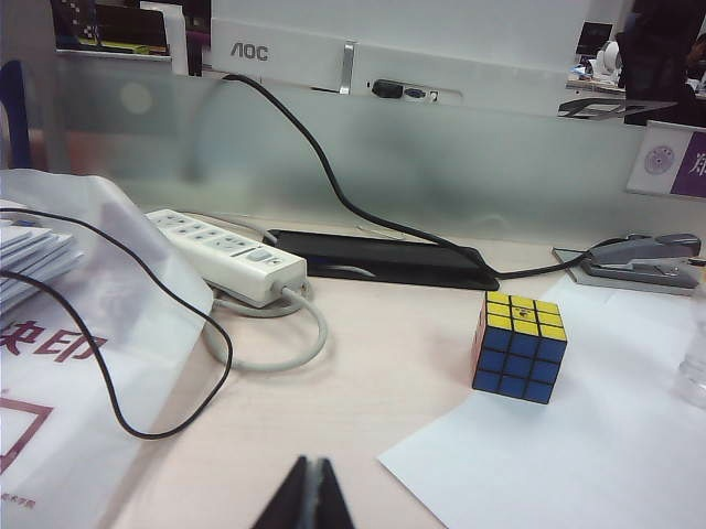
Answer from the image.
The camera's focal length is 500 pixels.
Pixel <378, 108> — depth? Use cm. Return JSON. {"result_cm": 58.6}
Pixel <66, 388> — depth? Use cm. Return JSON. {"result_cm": 29.5}
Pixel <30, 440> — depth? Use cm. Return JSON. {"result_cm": 26.2}
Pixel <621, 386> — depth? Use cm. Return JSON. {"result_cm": 40.6}
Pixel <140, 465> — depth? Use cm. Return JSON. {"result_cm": 28.6}
